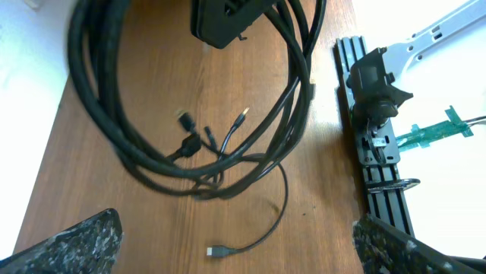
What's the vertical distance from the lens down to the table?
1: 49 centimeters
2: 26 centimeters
1
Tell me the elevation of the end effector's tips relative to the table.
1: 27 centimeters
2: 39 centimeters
2
